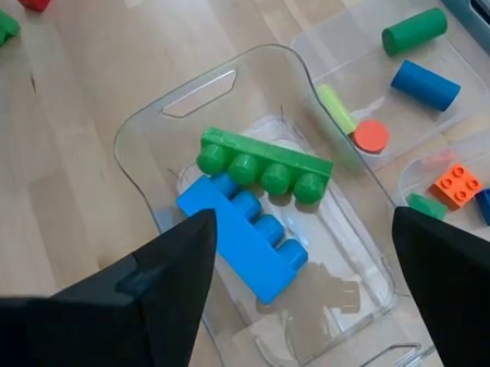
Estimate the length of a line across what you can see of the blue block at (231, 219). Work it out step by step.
Actual span ≈ 12.7 cm
Opposite edges: (196, 182), (290, 282)
Span in the image = sqrt((290 - 196)^2 + (282 - 182)^2) = 137 px
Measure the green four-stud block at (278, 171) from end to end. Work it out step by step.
Actual span ≈ 12.1 cm
Opposite edges: (201, 149), (326, 185)
Span in the image = sqrt((326 - 201)^2 + (185 - 149)^2) = 130 px
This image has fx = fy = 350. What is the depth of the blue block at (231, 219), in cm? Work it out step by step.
Depth = focal length * actual span / span in the image = 350 * 12.7 / 137 = 32.4 cm
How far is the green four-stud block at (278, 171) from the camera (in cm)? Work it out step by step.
Depth = focal length * actual span / span in the image = 350 * 12.1 / 130 = 32.6 cm
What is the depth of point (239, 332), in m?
0.330
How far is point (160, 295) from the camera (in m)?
0.066
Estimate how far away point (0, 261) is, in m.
0.370
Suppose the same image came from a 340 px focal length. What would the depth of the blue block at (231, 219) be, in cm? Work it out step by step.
Depth = focal length * actual span / span in the image = 340 * 12.7 / 137 = 31.5 cm
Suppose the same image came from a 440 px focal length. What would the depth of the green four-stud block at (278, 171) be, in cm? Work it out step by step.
Depth = focal length * actual span / span in the image = 440 * 12.1 / 130 = 41.0 cm
